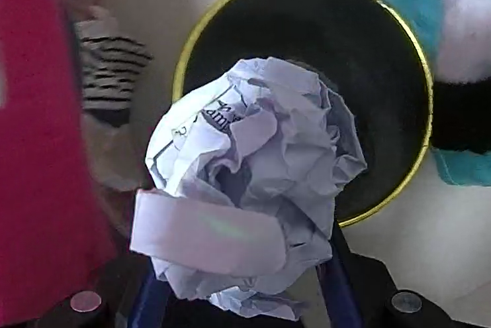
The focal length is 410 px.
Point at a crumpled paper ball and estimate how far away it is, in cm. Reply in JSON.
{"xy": [254, 179], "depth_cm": 8.5}
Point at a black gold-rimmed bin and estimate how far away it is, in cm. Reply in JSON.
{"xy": [386, 73], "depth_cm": 44.2}
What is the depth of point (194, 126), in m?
0.094
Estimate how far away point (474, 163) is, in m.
0.491
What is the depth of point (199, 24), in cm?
35.8
